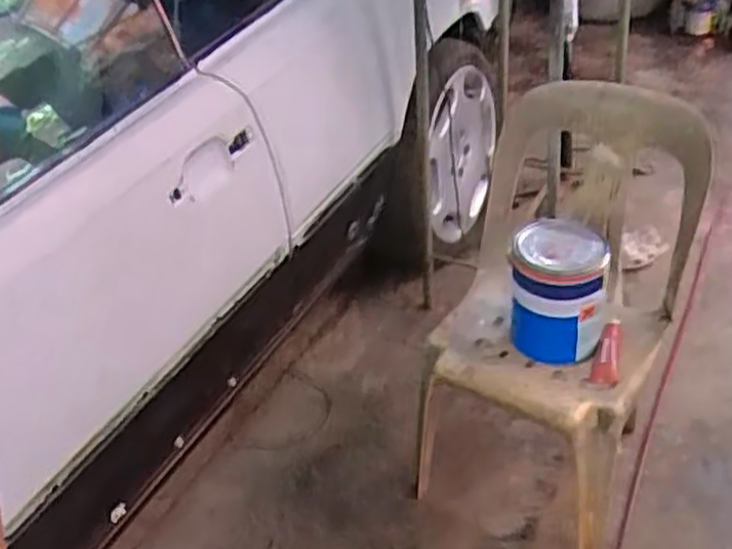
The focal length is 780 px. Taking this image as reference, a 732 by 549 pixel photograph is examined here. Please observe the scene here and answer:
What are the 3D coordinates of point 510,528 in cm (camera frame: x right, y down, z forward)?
(27.9, 49.2, 150.6)

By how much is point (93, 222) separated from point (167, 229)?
11.4 cm

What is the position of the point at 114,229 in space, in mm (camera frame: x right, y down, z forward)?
(-363, -64, 1121)

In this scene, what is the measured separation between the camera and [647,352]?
52.41 inches

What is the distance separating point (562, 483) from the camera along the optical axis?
60.74 inches

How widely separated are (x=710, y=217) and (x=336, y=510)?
144.9 cm

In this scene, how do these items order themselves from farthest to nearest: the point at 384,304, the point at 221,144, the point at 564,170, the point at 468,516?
the point at 564,170
the point at 384,304
the point at 468,516
the point at 221,144

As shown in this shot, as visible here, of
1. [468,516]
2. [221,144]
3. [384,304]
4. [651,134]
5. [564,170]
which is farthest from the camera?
[564,170]

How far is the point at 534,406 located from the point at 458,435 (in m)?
0.524

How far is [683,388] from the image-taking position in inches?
68.84

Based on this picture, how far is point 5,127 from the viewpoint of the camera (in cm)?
257.9

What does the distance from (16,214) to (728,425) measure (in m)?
1.424

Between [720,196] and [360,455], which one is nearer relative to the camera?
[360,455]

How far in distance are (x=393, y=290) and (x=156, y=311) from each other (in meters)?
0.855

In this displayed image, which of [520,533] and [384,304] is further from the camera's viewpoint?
[384,304]

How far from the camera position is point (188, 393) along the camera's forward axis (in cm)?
140.5

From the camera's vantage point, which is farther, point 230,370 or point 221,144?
point 230,370

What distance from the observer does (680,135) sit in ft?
4.466

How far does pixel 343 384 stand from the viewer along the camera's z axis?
1764 millimetres

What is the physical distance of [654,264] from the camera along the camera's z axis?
80.44 inches

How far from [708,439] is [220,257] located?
1104 millimetres

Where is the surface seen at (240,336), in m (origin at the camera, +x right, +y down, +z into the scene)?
(-0.234, 0.116, 1.447)

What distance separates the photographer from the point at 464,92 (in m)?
2.043
